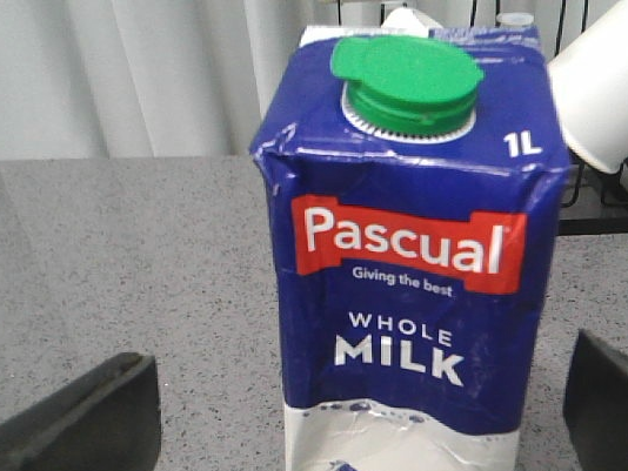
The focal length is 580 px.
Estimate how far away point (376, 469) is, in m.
0.178
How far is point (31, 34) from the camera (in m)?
0.571
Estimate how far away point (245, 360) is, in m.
0.351
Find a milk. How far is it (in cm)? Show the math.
Location: (411, 295)
Edge pixels: (278, 286), (546, 286)
Size in the image = 546 - 278 = 268 px
True size ~ 6.6 cm
Depth = focal length * true size / size in the image = 580 * 6.6 / 268 = 14.3 cm
